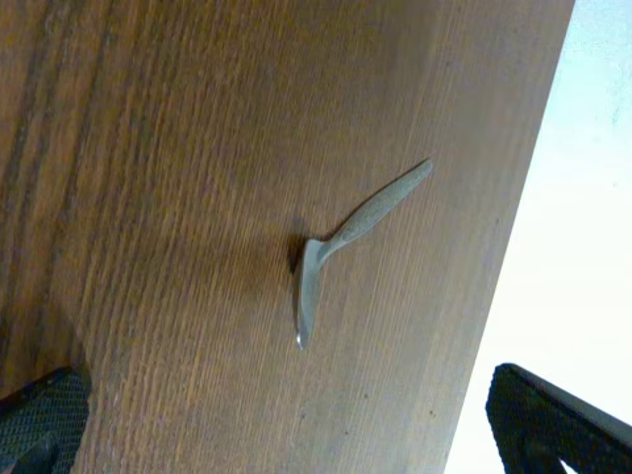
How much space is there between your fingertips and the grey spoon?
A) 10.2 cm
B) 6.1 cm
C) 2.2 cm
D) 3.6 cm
A
